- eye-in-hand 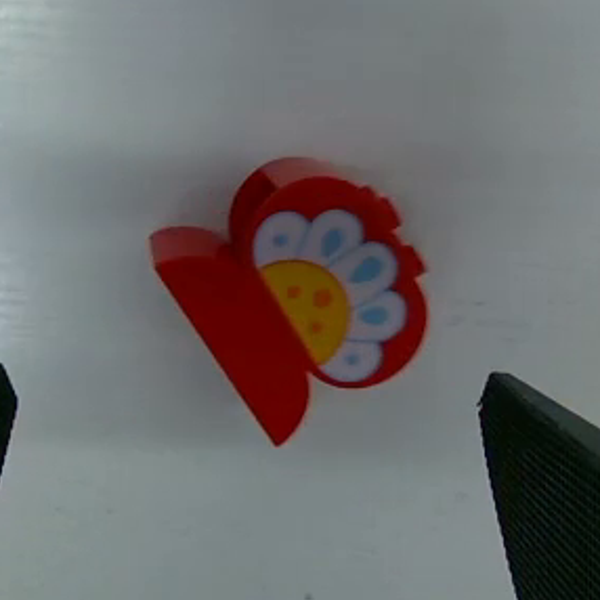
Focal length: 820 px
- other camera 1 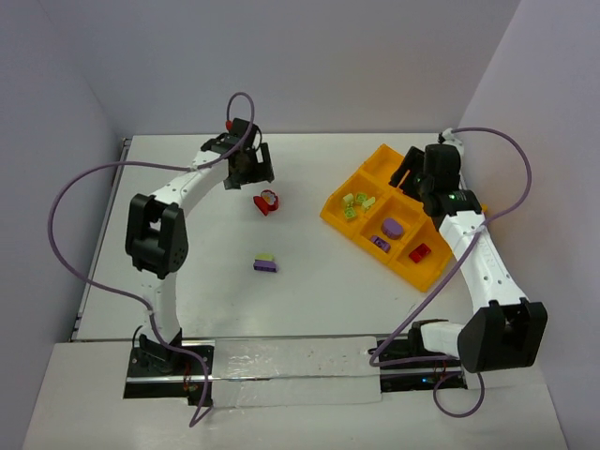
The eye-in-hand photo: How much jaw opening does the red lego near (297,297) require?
0.058 metres
